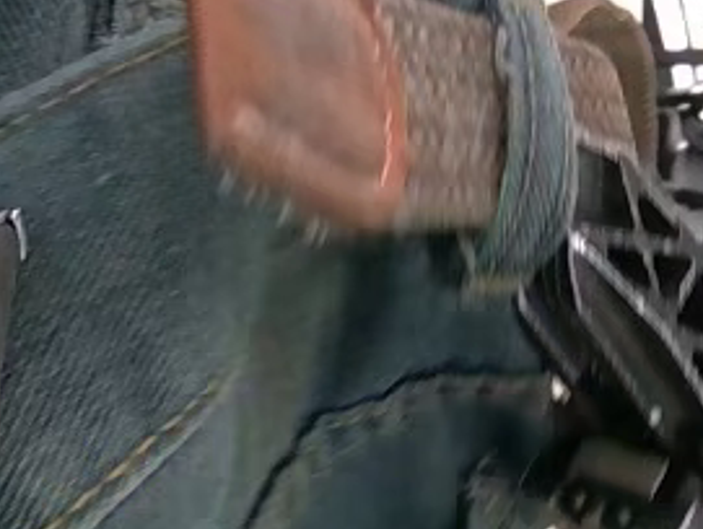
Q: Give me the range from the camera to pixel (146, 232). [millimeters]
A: Roughly 124 mm from the viewpoint.
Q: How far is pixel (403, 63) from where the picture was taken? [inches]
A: Around 4.9 in.
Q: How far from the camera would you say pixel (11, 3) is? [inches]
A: About 4.4 in from the camera.
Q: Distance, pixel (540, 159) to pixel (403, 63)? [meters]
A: The distance is about 0.034 m.
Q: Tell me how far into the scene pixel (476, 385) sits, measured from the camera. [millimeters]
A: I'd estimate 220 mm.
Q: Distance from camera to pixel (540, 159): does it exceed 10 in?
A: No
